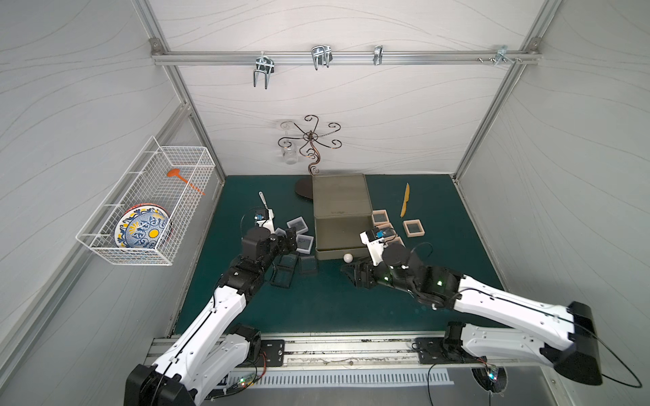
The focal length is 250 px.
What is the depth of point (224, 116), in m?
1.006
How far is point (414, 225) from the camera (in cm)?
105.5
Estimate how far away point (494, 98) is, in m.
0.954
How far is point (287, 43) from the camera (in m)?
0.807
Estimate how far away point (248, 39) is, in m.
0.800
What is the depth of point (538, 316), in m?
0.443
